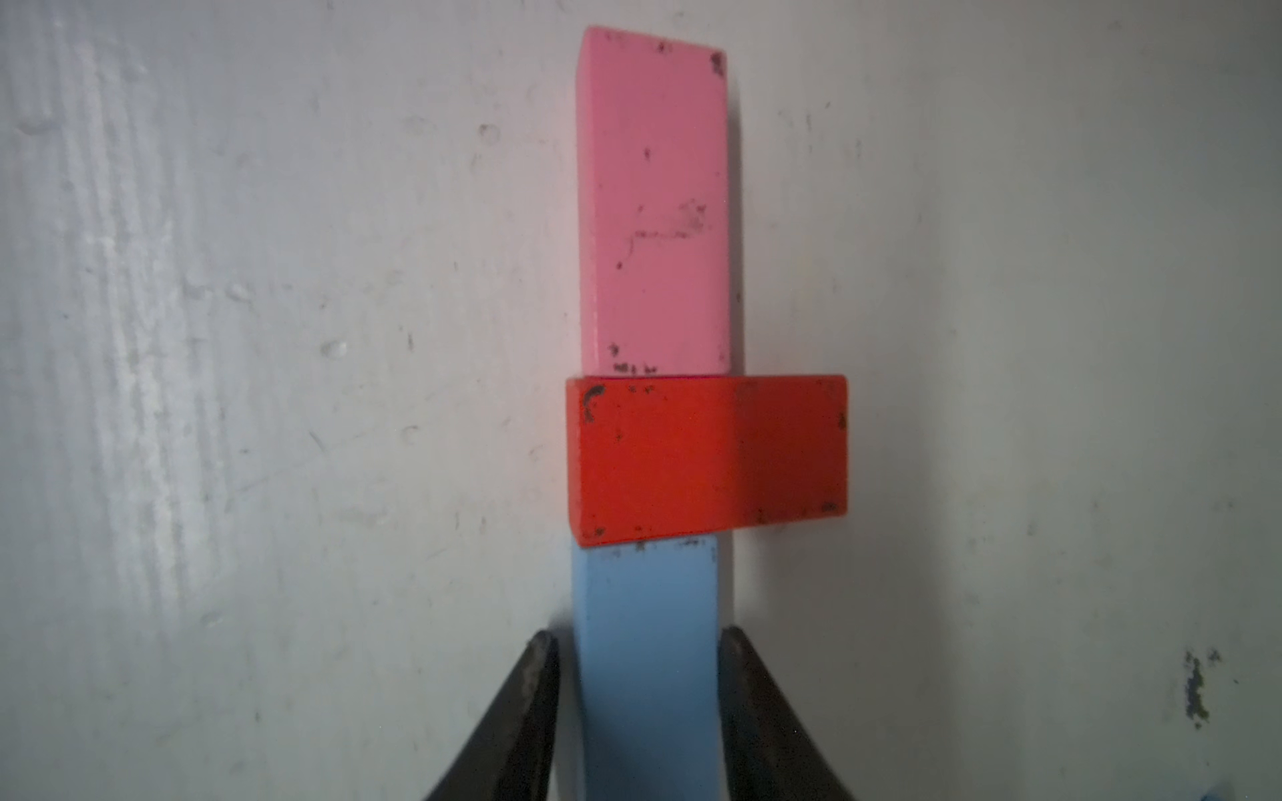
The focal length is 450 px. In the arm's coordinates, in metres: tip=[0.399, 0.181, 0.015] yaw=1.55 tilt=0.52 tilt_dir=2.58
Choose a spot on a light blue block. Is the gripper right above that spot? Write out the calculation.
Light blue block: at (643, 591)
Going straight down, the gripper lands at: (640, 652)
Offset right in the image ≈ -0.001 m
Offset up in the image ≈ 0.015 m
Image right, in the arm's axes = (cos(yaw), sin(yaw)) = (cos(1.55), sin(1.55)) = (0.021, 1.000)
Image up, in the arm's axes = (-sin(yaw), cos(yaw)) = (-1.000, 0.021)
Move = offset right × image right + offset up × image up = -0.001 × (0.021, 1.000) + 0.015 × (-1.000, 0.021) = (-0.015, -0.001) m
New position = tip + move = (0.399, 0.181) + (-0.015, -0.001) = (0.384, 0.180) m
Length of the move = √((-0.015)² + (-0.001)²) = 0.015 m
Lined up (within 0.02 m)? 0.015 < 0.02, so yes
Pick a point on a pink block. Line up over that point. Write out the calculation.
Pink block: at (652, 85)
Going straight down, the gripper lands at: (640, 652)
Offset right in the image ≈ -0.001 m
Offset up in the image ≈ 0.105 m
Image right, in the arm's axes = (cos(yaw), sin(yaw)) = (cos(1.55), sin(1.55)) = (0.021, 1.000)
Image up, in the arm's axes = (-sin(yaw), cos(yaw)) = (-1.000, 0.021)
Move = offset right × image right + offset up × image up = -0.001 × (0.021, 1.000) + 0.105 × (-1.000, 0.021) = (-0.105, 0.001) m
New position = tip + move = (0.399, 0.181) + (-0.105, 0.001) = (0.294, 0.182) m
Length of the move = √((-0.105)² + 0.001²) = 0.105 m
Already lined up (within 0.02 m)? 0.105 ≥ 0.02, so no
